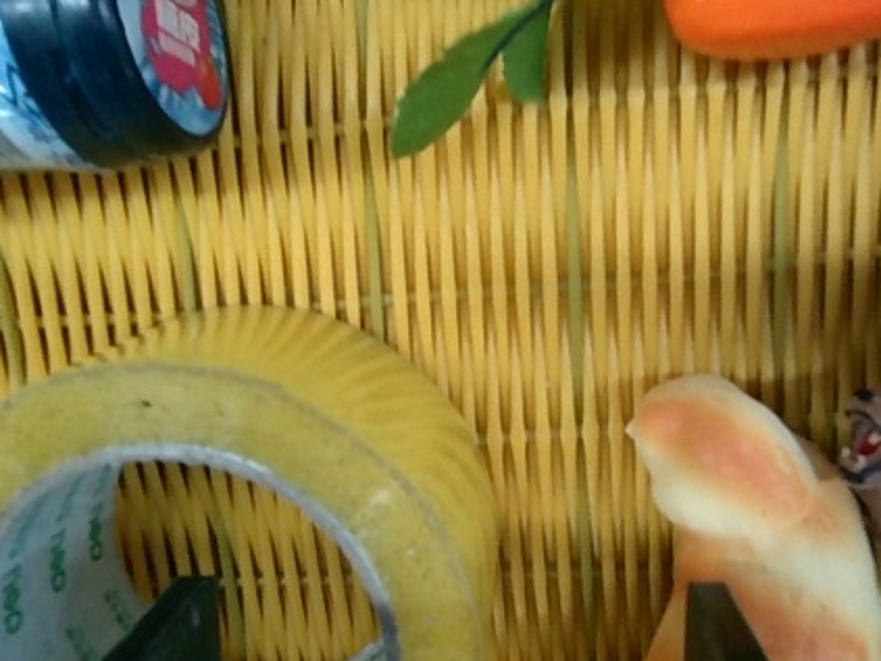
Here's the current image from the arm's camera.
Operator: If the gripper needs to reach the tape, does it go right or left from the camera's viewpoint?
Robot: left
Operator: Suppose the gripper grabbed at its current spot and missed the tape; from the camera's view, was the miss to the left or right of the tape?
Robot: right
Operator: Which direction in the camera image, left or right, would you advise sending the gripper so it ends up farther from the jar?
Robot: right
